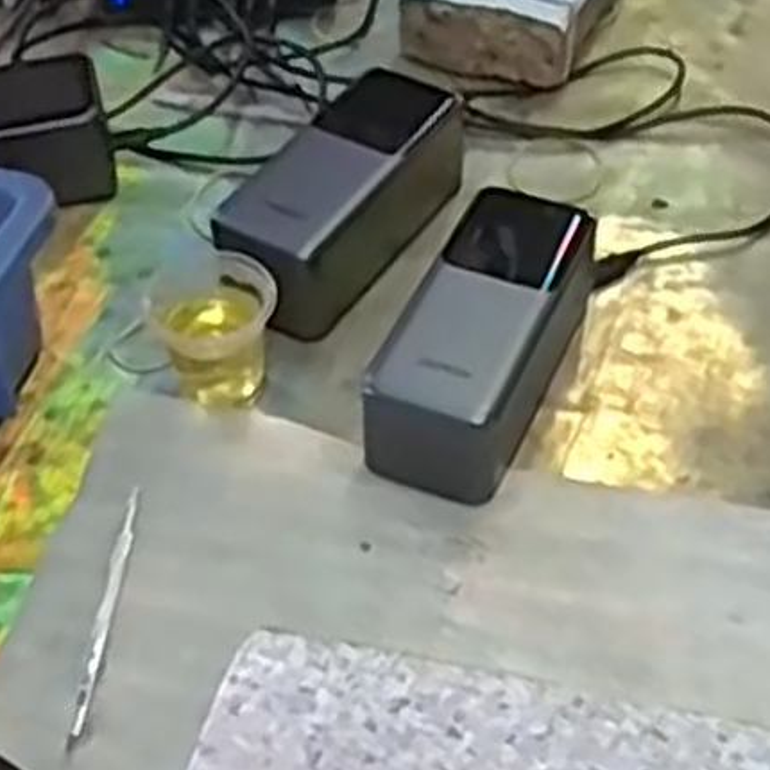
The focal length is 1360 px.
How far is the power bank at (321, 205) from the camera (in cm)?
59.6
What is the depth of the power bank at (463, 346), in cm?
53.7
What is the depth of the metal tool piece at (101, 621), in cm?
47.1
